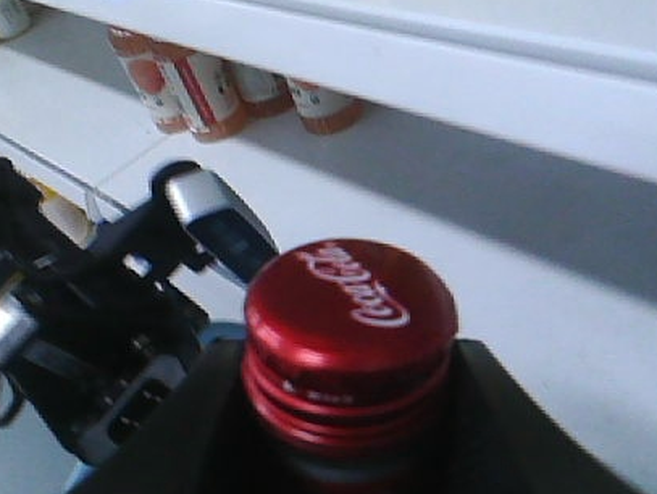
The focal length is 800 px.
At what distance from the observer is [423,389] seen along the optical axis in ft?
0.310

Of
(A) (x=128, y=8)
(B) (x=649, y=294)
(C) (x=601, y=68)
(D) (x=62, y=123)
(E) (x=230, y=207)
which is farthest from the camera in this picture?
(D) (x=62, y=123)

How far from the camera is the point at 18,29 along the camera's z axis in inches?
50.80

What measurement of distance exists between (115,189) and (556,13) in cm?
65.7

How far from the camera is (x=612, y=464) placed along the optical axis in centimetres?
45.6

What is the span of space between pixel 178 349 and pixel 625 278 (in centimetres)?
34.4

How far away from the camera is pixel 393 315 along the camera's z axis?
0.096m

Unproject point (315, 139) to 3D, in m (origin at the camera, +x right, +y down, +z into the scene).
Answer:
(-0.013, -0.109, 0.804)

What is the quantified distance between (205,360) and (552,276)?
498 mm

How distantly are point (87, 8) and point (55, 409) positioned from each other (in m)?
0.265

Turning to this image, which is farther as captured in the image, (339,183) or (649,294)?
(339,183)

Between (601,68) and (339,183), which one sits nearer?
(601,68)

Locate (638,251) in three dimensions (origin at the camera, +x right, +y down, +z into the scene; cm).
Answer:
(22.1, 0.3, 56.9)

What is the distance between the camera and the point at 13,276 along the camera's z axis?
0.347m

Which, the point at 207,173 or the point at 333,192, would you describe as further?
the point at 333,192

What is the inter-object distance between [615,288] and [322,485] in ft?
1.620

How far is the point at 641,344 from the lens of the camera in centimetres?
50.8

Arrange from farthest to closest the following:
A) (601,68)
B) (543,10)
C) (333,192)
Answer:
(333,192)
(543,10)
(601,68)

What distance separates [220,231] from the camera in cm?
34.9

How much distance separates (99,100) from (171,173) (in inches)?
28.53

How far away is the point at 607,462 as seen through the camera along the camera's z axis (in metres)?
0.457

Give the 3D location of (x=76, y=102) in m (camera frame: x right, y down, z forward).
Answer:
(-0.324, -0.187, 1.032)

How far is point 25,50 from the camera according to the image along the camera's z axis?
123.8 centimetres
